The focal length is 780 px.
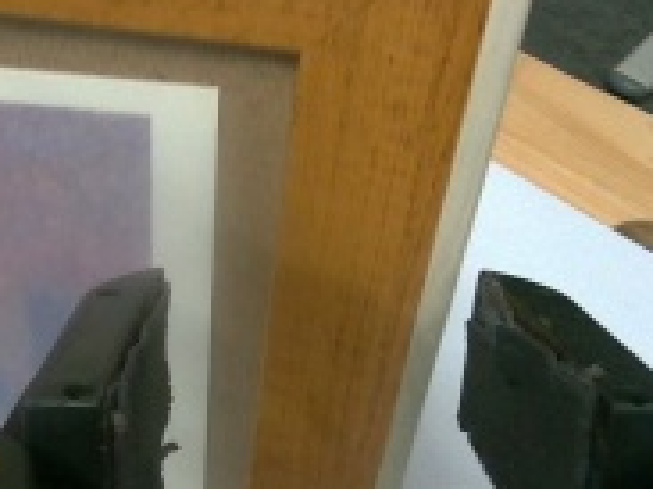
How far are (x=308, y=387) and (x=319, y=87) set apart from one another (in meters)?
0.05

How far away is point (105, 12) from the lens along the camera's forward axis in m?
0.11

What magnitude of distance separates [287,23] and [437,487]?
0.17m

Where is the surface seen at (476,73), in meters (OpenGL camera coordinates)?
(0.018, 0.021, -0.101)

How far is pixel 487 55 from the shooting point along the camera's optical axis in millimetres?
101

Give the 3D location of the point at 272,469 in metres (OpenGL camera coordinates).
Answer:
(-0.009, -0.038, -0.129)

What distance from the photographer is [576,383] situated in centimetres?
7.8

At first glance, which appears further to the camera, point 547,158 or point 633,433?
point 547,158

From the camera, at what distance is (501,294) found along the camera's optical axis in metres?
0.10

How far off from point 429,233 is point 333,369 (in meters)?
0.03

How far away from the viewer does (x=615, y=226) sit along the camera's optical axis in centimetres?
34.4

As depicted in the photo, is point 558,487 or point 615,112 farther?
point 615,112

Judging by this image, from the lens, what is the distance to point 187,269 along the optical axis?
126mm

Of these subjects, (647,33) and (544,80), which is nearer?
(544,80)

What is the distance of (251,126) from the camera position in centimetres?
11.4

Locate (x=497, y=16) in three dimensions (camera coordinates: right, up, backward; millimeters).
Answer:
(20, 27, -99)

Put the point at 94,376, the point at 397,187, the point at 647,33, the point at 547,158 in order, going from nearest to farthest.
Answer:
1. the point at 94,376
2. the point at 397,187
3. the point at 547,158
4. the point at 647,33

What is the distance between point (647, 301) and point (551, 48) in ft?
3.94

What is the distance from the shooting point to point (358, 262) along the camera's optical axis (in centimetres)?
11.3

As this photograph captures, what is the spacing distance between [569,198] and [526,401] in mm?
281

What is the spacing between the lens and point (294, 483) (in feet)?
0.42

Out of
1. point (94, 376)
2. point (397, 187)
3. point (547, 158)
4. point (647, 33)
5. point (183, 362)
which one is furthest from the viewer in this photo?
point (647, 33)

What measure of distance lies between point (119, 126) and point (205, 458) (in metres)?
0.06
